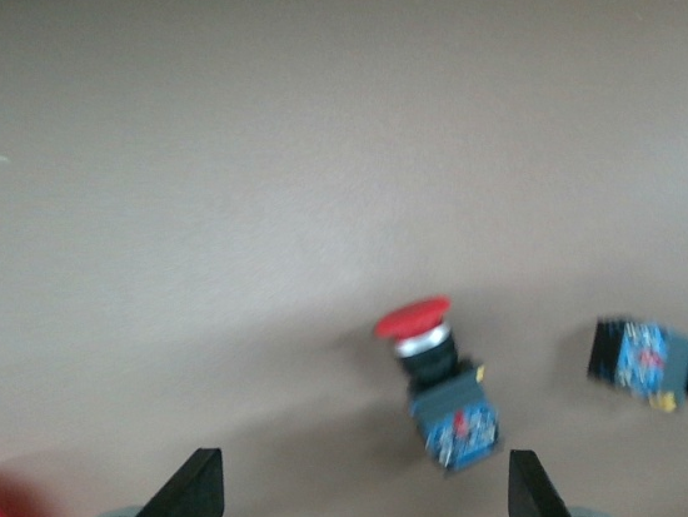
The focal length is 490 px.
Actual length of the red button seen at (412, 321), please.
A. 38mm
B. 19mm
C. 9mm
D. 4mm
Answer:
A
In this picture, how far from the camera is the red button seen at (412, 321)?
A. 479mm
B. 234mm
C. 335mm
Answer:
B
